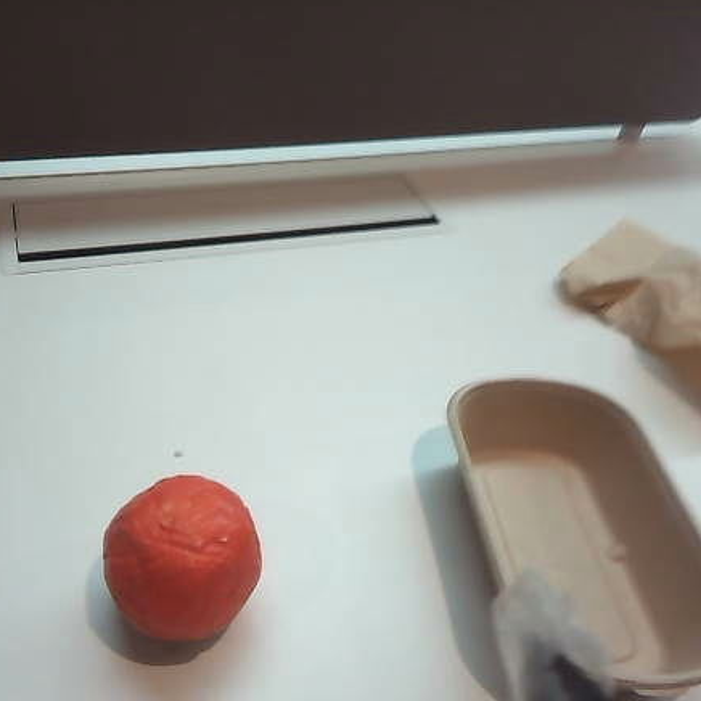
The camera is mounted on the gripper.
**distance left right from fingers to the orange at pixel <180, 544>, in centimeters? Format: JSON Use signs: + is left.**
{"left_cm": 3.4}

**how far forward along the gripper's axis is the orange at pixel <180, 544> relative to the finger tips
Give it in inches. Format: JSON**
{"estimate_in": 6.8}

